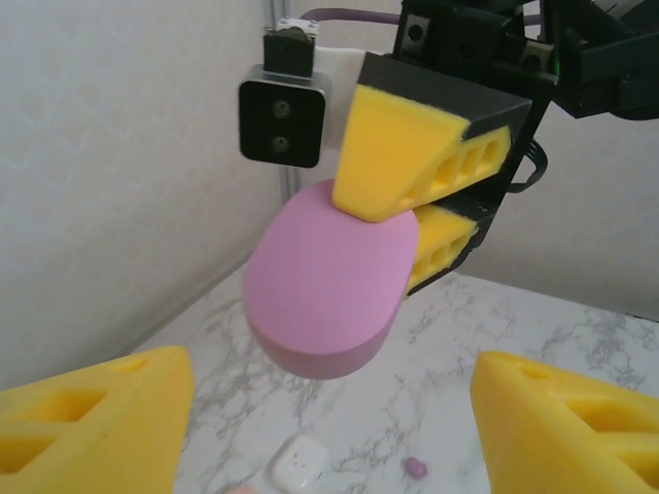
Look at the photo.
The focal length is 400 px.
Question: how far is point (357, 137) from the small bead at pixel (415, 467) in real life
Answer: approx. 15 inches

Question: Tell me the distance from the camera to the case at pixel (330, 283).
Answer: approx. 4 inches

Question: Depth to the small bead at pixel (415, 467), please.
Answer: approx. 16 inches

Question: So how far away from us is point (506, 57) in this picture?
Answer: approx. 6 inches

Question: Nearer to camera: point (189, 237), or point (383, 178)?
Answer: point (383, 178)

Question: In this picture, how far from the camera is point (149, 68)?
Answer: approx. 20 inches

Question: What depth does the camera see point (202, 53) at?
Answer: approx. 23 inches

